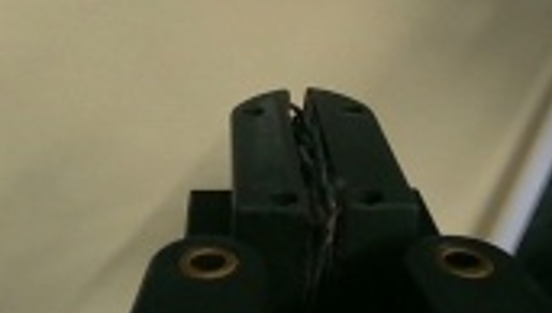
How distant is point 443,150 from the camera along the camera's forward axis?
13.44 inches

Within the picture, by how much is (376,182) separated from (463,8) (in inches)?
12.96

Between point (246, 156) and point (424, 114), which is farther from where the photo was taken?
point (424, 114)

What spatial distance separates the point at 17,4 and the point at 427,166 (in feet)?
0.65

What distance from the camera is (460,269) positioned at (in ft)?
0.25

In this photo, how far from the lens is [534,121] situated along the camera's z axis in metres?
0.37

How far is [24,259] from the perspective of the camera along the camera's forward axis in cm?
24.6

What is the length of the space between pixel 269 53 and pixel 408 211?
253mm

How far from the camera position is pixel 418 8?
1.241ft

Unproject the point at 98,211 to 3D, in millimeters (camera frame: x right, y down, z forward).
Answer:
(-68, 21, 264)

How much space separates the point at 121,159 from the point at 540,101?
0.23 meters

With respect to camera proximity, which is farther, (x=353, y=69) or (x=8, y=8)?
(x=353, y=69)

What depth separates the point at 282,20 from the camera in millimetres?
340

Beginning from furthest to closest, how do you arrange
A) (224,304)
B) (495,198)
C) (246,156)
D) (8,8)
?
(495,198)
(8,8)
(246,156)
(224,304)

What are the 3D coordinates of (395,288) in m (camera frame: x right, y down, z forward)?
(0.013, 0.015, 0.080)

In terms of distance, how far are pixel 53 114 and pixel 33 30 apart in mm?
41

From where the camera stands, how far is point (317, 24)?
34.7cm

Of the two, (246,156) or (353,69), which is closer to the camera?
(246,156)

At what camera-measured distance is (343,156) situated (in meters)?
0.09

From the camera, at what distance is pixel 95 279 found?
0.25 metres

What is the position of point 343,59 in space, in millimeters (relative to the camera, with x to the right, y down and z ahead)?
(32, -48, 343)

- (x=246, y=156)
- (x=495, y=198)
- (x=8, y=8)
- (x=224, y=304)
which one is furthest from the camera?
(x=495, y=198)

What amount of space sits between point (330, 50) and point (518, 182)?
0.11m
